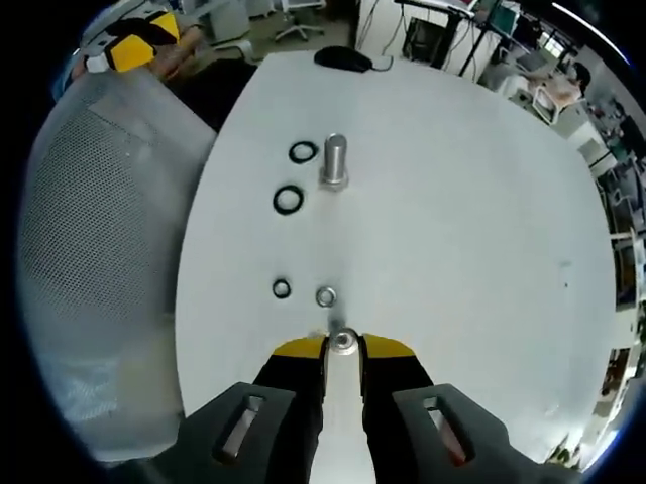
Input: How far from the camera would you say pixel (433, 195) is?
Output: 23.1 cm
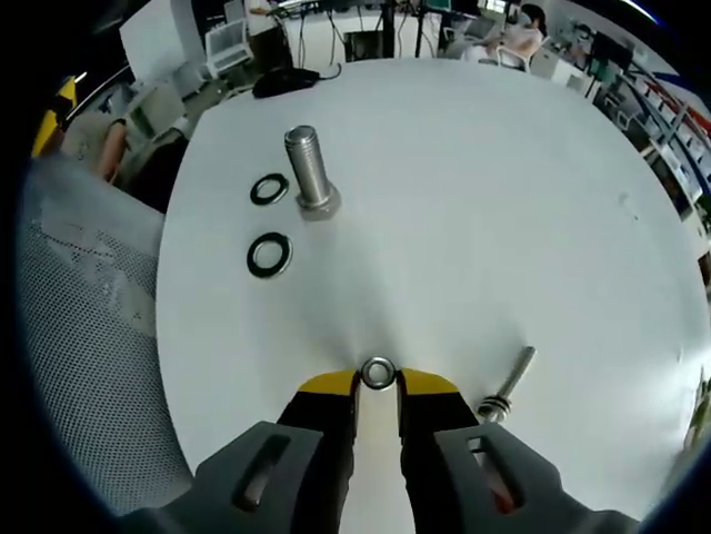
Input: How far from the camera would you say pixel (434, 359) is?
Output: 12.4 cm
